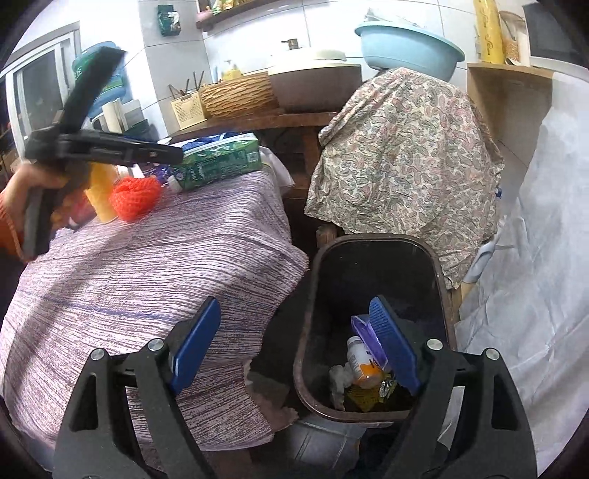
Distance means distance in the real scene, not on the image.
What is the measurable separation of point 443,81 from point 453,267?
588 mm

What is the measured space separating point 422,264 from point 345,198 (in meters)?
0.337

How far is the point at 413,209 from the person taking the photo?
1.918ft

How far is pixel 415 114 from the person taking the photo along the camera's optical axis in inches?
17.34

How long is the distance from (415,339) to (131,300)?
0.203 m

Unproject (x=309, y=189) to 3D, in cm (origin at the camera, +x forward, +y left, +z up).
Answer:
(69.5, -4.5, 15.2)

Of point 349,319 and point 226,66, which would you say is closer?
point 349,319

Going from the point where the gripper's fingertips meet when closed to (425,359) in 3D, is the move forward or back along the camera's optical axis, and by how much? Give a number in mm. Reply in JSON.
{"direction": "back", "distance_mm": 63}

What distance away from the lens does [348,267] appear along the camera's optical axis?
0.425 m

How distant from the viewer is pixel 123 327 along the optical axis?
13.1cm

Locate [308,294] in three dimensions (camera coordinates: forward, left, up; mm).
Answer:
(328, -20, -84)

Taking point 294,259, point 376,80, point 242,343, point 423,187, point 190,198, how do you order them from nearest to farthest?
point 242,343
point 294,259
point 190,198
point 376,80
point 423,187

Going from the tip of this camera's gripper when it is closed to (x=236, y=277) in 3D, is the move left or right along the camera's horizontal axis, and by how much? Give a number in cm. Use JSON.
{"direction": "left", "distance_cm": 4.9}

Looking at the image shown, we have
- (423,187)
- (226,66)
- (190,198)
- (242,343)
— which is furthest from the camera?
(226,66)

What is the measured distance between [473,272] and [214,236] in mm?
864

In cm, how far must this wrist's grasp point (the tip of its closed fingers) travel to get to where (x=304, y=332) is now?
17.4

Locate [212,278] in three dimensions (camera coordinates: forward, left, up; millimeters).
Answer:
(166, 64, -32)

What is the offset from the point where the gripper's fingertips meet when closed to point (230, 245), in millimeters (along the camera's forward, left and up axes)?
(61, 56, 30)

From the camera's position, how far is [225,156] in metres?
0.264

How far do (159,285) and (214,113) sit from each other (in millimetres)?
773

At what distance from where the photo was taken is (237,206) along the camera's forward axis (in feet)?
0.747

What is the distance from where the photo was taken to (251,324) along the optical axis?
0.658 feet

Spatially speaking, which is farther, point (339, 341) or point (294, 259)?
point (339, 341)

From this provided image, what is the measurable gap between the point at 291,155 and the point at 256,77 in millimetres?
365

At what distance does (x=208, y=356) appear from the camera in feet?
0.511

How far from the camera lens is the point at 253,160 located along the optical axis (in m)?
0.282

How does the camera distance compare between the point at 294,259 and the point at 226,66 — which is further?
the point at 226,66
